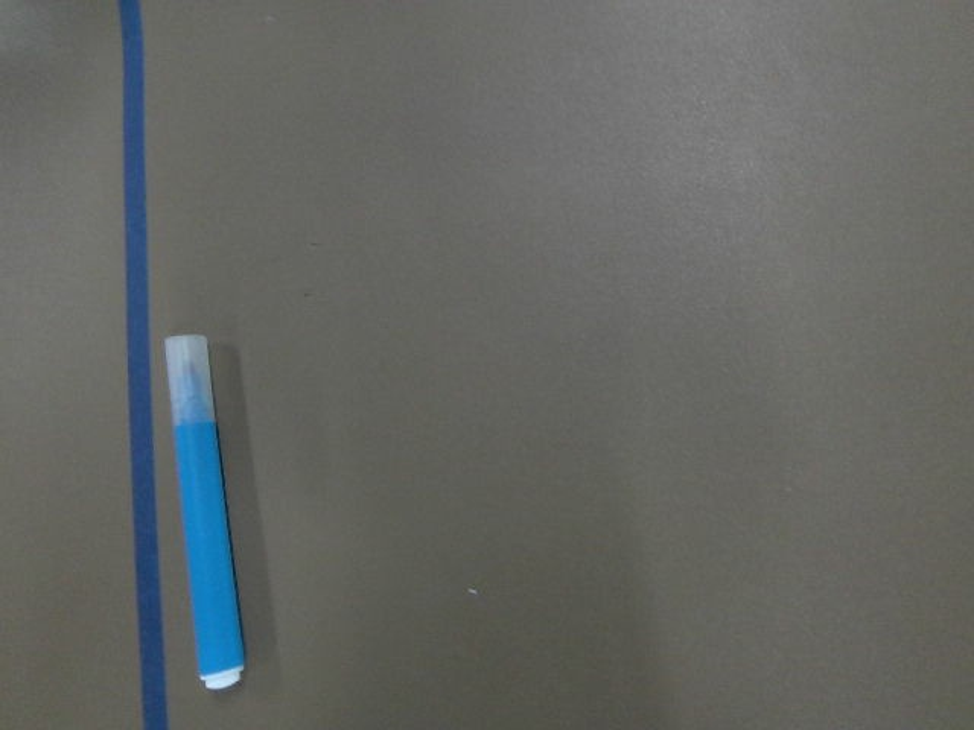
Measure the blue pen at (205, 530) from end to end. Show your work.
Physical span ~ 13.3 cm
Opposite edges: (184, 335), (223, 687)
Span in the image = sqrt((223 - 184)**2 + (687 - 335)**2) = 354 px
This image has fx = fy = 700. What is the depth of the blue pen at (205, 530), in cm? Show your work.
Depth = focal length * physical span / span in the image = 700 * 13.3 / 354 = 26.3 cm
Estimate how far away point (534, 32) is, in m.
0.287
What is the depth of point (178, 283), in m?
0.293
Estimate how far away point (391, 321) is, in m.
0.276
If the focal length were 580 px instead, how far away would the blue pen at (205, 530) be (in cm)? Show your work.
Depth = focal length * physical span / span in the image = 580 * 13.3 / 354 = 21.8 cm
